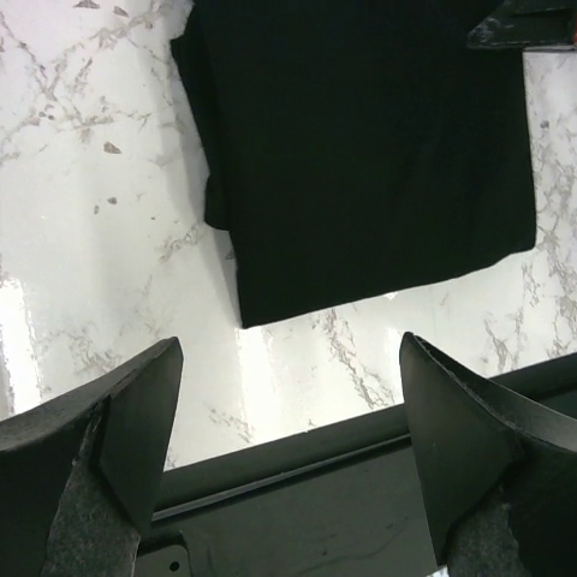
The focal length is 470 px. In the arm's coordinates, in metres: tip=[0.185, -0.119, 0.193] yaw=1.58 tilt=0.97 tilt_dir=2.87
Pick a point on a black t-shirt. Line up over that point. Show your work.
Black t-shirt: pixel (360, 155)
Where the gripper would land: (188, 327)
Offset right in the image ≈ 0.121 m
Offset up in the image ≈ 0.126 m
Image right, in the arm's axes = (cos(yaw), sin(yaw)) = (cos(1.58), sin(1.58)) = (-0.009, 1.000)
Image up, in the arm's axes = (-sin(yaw), cos(yaw)) = (-1.000, -0.009)
Move = offset right · image right + offset up · image up = 0.121 · (-0.009, 1.000) + 0.126 · (-1.000, -0.009) = (-0.127, 0.120) m
Target = tip + move = (0.185, -0.119) + (-0.127, 0.120) = (0.058, 0.001) m
Length of the move = √((-0.127)² + 0.120²) = 0.175 m
Lined up already (within 0.02 m)? 0.175 ≥ 0.02, so no
